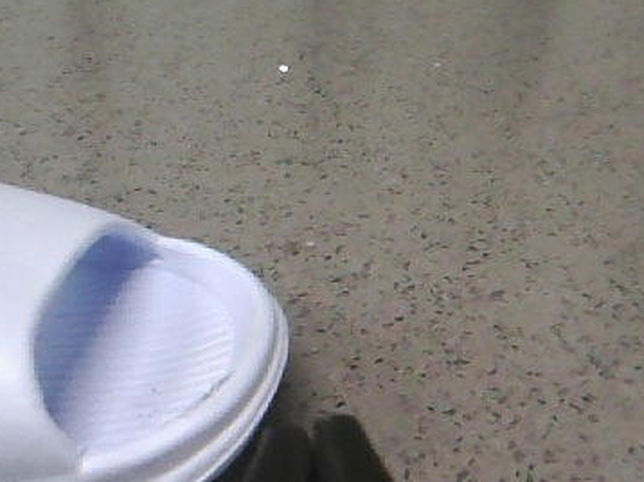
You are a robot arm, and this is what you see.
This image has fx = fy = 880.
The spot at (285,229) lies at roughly 0.289 metres from the camera.
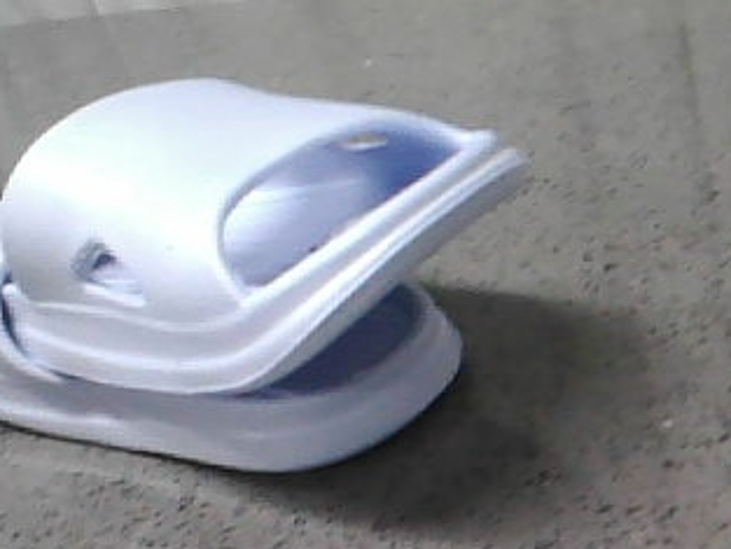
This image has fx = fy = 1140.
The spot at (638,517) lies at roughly 0.259 metres from the camera.
